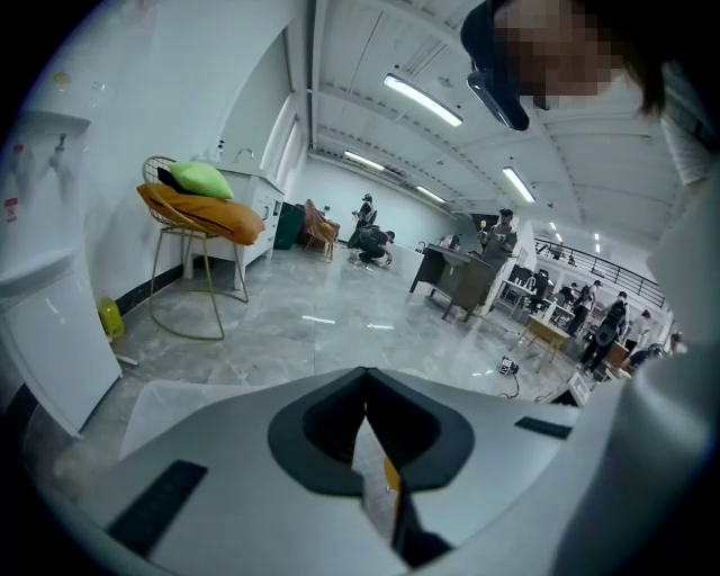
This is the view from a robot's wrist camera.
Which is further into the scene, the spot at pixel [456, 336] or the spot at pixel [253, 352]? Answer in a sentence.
Out of the spot at pixel [456, 336] and the spot at pixel [253, 352], the one further from the camera is the spot at pixel [456, 336].
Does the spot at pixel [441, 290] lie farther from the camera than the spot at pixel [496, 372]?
Yes.
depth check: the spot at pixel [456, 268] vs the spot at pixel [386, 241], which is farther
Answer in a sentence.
Depth comparison of the spot at pixel [456, 268] and the spot at pixel [386, 241]: the farther is the spot at pixel [386, 241].
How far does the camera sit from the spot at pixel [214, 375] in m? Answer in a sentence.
The spot at pixel [214, 375] is at a depth of 0.45 meters.
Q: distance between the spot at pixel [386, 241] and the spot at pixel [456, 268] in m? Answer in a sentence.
Going straight from the spot at pixel [386, 241] to the spot at pixel [456, 268] covers 1.67 meters.
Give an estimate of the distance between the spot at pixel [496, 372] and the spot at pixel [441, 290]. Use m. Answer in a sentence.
The Euclidean distance from the spot at pixel [496, 372] to the spot at pixel [441, 290] measures 1.24 meters.
